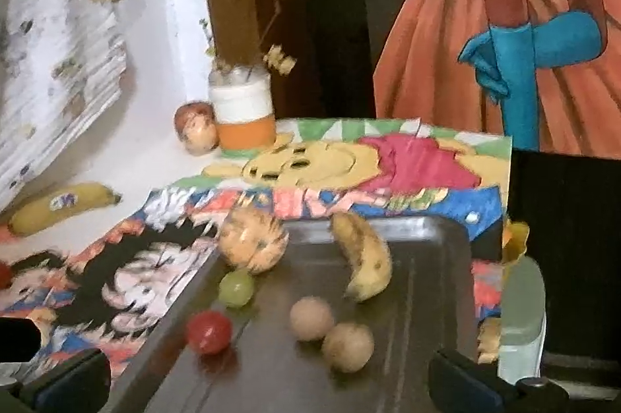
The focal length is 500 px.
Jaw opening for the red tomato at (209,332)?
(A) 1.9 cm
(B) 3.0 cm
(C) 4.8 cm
B
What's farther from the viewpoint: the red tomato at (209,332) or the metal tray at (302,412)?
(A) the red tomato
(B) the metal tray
A
